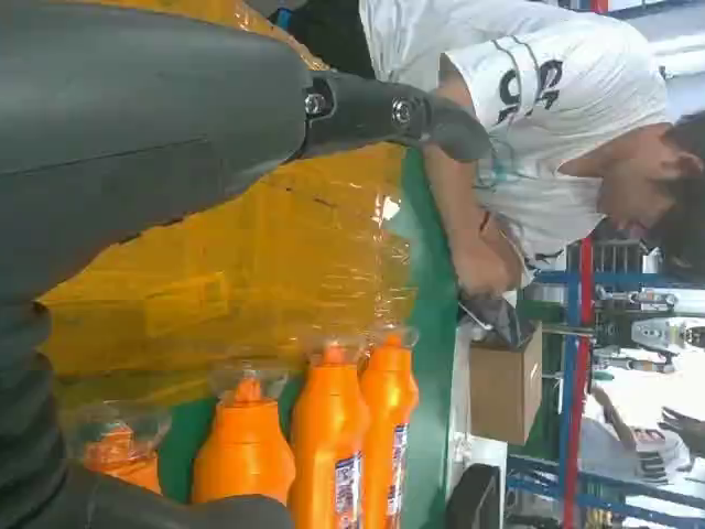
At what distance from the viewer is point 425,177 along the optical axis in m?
0.769

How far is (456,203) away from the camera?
0.810 metres

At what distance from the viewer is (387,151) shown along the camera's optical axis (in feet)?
2.071

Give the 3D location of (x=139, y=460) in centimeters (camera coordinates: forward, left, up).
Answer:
(29.4, 13.0, -12.0)

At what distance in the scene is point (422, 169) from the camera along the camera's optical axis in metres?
0.756

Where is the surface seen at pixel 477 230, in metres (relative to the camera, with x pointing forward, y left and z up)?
(0.862, -0.232, 0.062)

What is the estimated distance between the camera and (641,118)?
2.433ft

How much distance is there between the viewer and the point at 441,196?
80.0 centimetres

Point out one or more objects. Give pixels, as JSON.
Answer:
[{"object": "sheet", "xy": [238, 266]}, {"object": "bottle caps", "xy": [331, 358]}]

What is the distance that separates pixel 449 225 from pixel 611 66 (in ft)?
1.153

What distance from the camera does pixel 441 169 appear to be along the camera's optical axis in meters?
0.769

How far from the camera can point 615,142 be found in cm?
76.3
